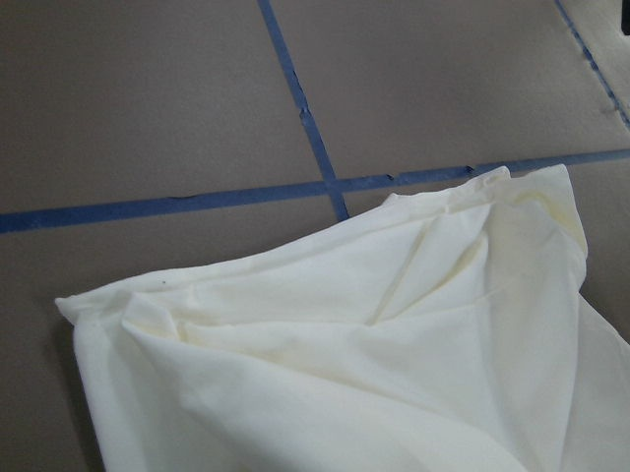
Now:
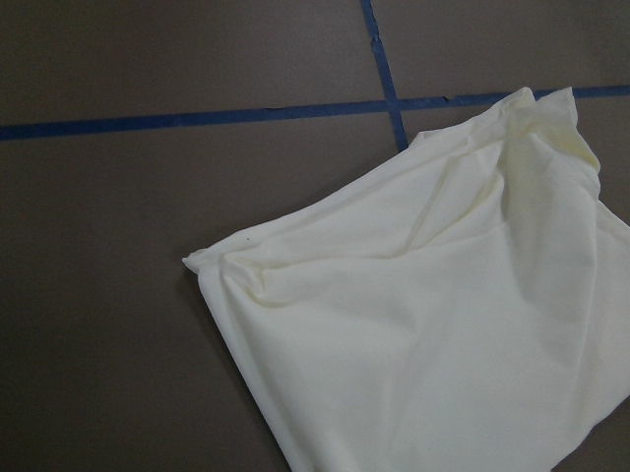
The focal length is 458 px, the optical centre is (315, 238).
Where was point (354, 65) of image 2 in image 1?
[282, 140]
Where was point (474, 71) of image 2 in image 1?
[416, 146]
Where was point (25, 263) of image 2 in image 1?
out of view
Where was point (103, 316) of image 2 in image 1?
out of view
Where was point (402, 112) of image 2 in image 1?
[344, 194]
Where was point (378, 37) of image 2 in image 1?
[306, 109]
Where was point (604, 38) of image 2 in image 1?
[530, 112]
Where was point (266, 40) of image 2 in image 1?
[167, 111]
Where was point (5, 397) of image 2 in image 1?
out of view
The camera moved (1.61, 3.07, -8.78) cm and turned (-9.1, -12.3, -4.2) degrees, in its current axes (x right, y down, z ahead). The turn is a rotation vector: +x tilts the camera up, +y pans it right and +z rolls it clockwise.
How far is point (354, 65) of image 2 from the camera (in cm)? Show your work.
Match in image 1: (282, 140)
Lens distortion: small
With the camera's turn undone = (282, 140) rotated by (9.1, 12.3, 4.2) degrees = (392, 60)
Parallax in x = 392 - 354 = 38 px
Pixels from centre = 392 - 315 = 77 px
Depth = (focal length * move right - pixels from centre * move ahead) / parallax = (458 * 1.61 - 77 * (-8.78)) / 38 = (737.38 - (-676.06)) / 38 = 1413.44 / 38 = 37.2 cm
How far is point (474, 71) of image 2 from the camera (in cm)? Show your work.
Match in image 1: (416, 146)
Lens distortion: small
With the camera's turn undone = (416, 146) rotated by (9.1, 12.3, 4.2) degrees = (544, 69)
Parallax in x = 544 - 474 = 70 px
Pixels from centre = 544 - 315 = 229 px
Depth = (focal length * move right - pixels from centre * move ahead) / parallax = (458 * 1.61 - 229 * (-8.78)) / 70 = (737.38 - (-2010.62)) / 70 = 2748 / 70 = 39.3 cm
